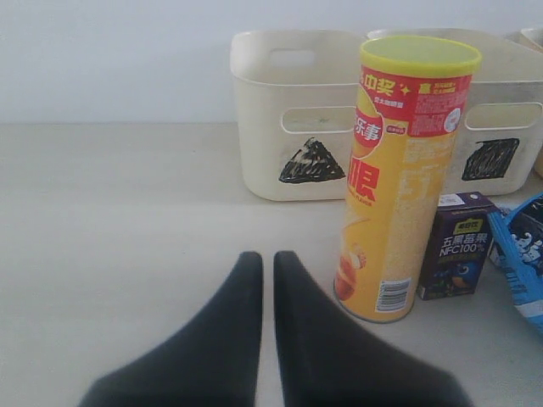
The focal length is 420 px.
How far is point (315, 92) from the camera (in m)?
0.40
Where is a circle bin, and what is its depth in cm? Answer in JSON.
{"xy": [294, 76], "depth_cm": 63.9}
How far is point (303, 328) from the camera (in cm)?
7.5
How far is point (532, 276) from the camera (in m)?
0.29
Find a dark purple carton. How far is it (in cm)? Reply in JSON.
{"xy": [461, 237], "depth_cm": 31.9}
